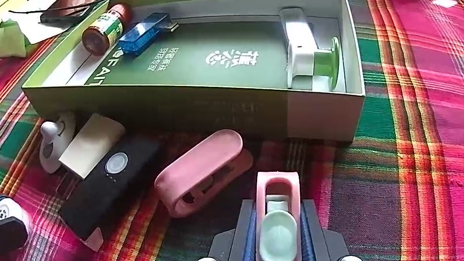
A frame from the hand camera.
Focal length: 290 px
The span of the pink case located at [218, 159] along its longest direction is 4.5 cm.
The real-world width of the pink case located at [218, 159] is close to 2.4 cm.
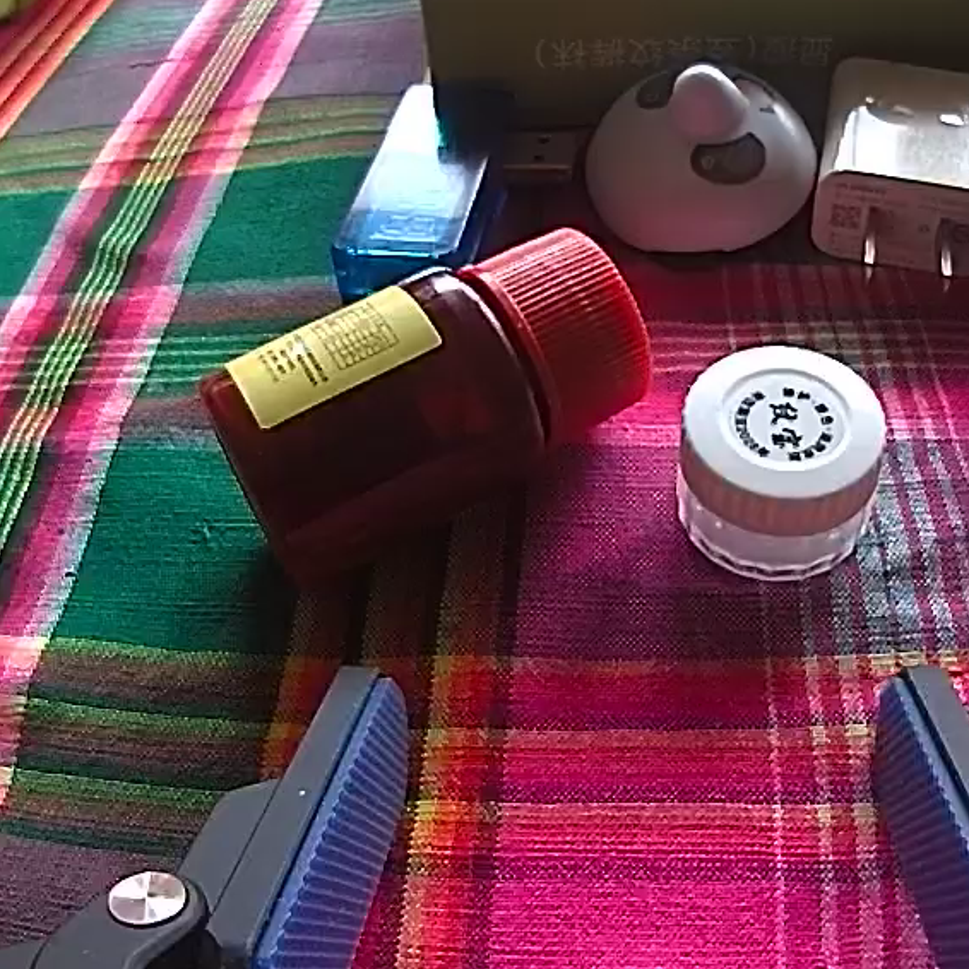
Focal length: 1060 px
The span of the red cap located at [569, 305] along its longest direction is 2.6 cm.
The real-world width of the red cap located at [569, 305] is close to 1.6 cm.
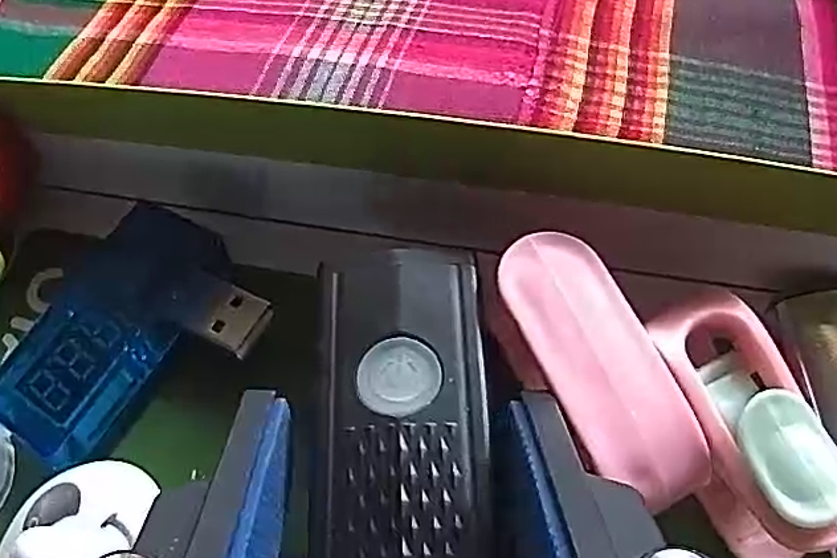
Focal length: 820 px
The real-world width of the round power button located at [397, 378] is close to 1.3 cm.
